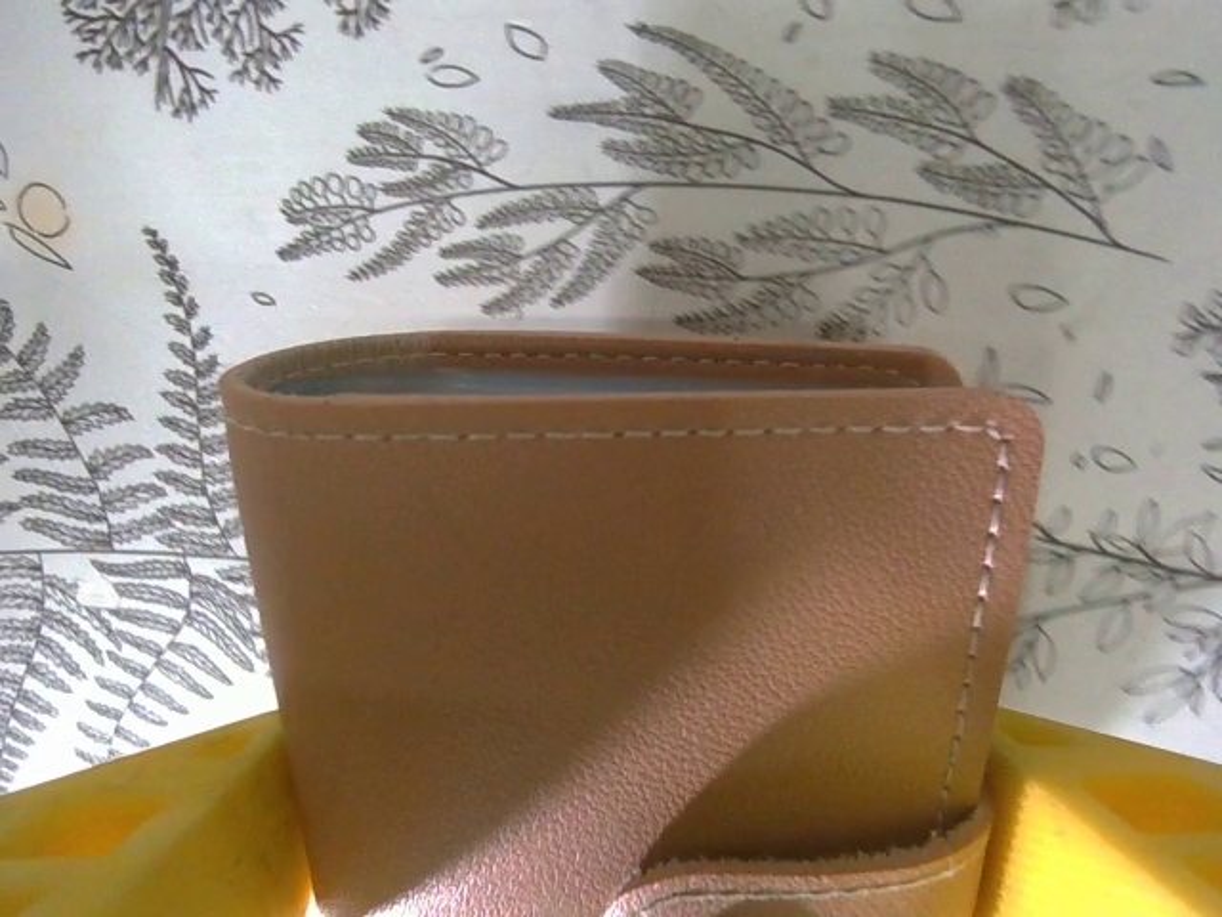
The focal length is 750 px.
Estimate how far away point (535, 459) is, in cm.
6.0
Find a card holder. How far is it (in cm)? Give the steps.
Position in the image: (631, 612)
Endpoints: (264, 624), (1014, 624)
Size in the image = 1014 - 264 = 750 px
Physical size ≈ 6.9 cm
Depth = focal length · physical size / size in the image = 750 · 6.9 / 750 = 6.9 cm
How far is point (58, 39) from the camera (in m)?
0.097
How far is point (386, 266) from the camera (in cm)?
10.0
